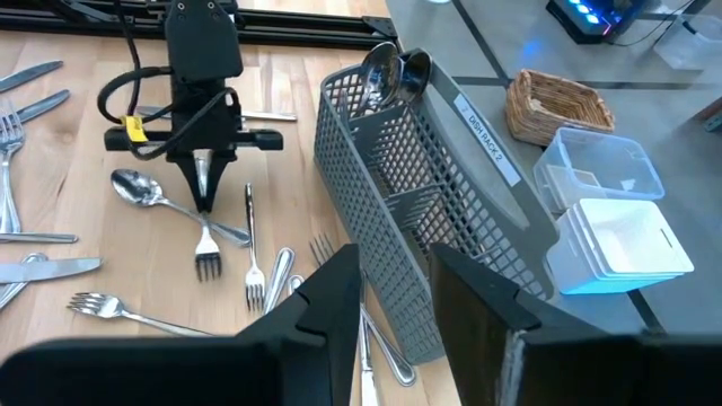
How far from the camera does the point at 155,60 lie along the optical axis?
0.569 meters

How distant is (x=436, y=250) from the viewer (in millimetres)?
98

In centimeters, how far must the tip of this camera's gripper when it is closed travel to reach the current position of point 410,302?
25.8

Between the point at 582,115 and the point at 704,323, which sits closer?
the point at 704,323

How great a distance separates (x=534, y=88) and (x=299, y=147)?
179.9cm

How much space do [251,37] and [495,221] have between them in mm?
524

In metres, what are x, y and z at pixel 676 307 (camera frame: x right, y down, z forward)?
(1.360, 0.458, 1.560)

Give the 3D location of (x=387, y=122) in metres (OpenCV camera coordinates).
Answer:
(0.033, -0.095, 0.441)

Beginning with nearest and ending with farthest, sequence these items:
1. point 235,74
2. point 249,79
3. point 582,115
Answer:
point 235,74 < point 249,79 < point 582,115

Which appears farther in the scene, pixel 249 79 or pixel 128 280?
pixel 249 79

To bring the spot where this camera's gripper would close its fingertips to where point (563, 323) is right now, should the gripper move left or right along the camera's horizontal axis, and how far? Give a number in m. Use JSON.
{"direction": "right", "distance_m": 0.024}

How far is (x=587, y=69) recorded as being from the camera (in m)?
2.471

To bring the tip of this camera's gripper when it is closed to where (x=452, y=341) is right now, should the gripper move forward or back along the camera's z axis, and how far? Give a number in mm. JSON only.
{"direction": "back", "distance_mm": 23}

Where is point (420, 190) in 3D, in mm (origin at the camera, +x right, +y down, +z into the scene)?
(65, -12, 396)

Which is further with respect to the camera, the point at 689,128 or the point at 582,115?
the point at 689,128

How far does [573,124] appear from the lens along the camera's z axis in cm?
172.3

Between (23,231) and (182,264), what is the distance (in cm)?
17.0

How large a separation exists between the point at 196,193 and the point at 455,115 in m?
0.303

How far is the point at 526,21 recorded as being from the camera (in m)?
2.654

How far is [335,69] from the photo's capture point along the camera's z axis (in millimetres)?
648

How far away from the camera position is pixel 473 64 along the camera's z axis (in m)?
2.205

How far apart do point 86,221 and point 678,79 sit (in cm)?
359.0

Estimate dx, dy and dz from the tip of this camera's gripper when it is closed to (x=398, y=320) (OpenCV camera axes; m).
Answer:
(0.031, 0.110, 0.282)

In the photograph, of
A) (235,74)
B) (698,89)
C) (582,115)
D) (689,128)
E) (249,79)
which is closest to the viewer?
(235,74)

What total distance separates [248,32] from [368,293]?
48.9 cm

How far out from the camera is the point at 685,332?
1.501 metres

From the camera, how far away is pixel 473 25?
97.11 inches
